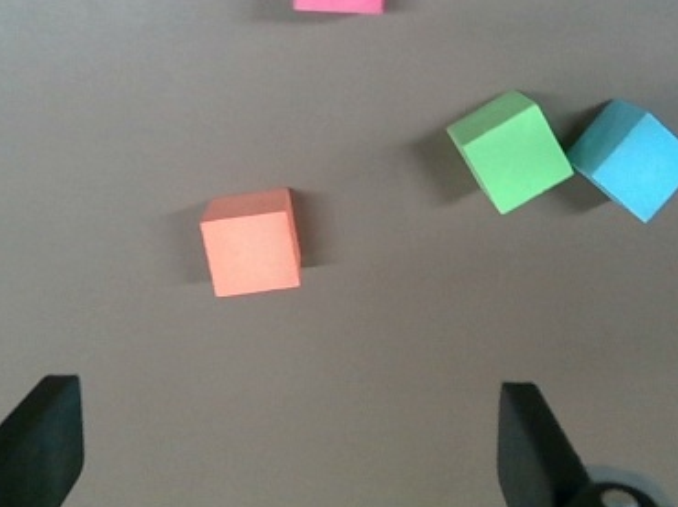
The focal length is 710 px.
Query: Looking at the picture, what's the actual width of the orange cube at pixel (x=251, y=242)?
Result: approximately 6.7 centimeters
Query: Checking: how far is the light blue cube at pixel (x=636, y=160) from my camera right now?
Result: approximately 51.3 centimeters
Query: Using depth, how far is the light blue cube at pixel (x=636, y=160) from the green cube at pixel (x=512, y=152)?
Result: approximately 9.2 centimeters
